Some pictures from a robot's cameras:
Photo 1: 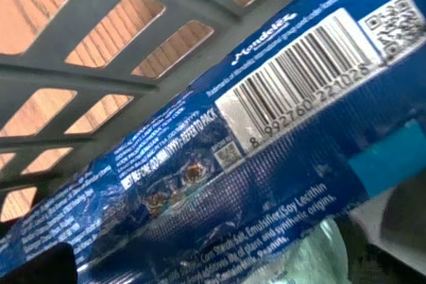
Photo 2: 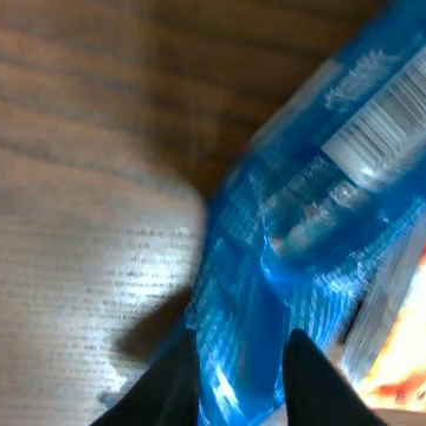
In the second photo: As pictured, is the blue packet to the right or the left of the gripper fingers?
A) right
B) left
A
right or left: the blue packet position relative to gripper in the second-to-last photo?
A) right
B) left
A
